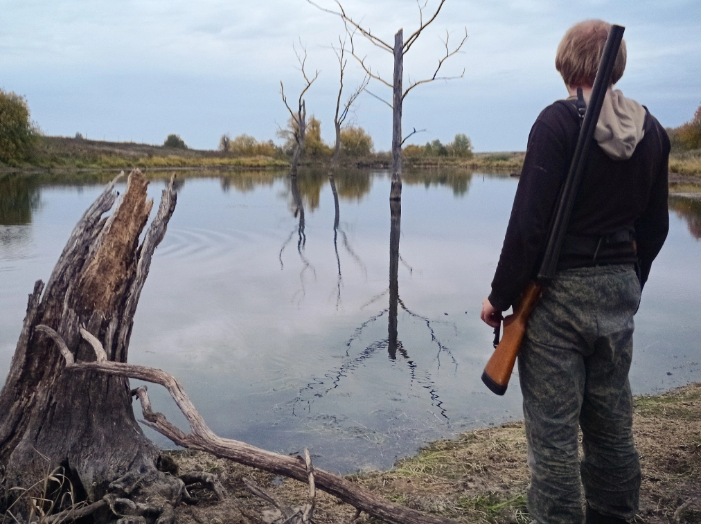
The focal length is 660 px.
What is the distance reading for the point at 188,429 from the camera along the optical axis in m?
4.72

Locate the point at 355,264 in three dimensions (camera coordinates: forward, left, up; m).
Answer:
(11.44, -0.08, -0.03)

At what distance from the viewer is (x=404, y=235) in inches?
601

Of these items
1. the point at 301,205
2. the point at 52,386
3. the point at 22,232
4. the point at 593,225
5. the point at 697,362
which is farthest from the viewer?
the point at 301,205

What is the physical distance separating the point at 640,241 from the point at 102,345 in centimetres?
240

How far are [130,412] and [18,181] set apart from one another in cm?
3751

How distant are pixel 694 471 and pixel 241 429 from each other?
2.71 m

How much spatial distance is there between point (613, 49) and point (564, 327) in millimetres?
983

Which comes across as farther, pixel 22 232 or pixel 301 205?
pixel 301 205

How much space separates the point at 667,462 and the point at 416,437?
1.48 m

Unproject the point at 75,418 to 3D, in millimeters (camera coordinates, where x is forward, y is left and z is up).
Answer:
(3175, 1330, -754)

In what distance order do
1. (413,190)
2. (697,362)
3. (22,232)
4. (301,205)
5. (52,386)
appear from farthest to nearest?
(413,190) → (301,205) → (22,232) → (697,362) → (52,386)

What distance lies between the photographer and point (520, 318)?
251cm

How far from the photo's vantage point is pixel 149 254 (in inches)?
133

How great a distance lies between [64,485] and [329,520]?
125cm

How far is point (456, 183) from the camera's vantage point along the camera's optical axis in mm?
39000

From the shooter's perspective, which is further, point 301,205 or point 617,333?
point 301,205

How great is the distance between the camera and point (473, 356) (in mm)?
6345

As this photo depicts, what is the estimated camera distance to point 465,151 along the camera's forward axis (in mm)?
75905

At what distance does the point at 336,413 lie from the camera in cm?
482

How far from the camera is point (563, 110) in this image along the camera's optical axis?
7.74 ft

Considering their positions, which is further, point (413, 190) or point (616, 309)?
point (413, 190)

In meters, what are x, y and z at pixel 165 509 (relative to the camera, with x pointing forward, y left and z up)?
(2.89, 0.81, -1.07)
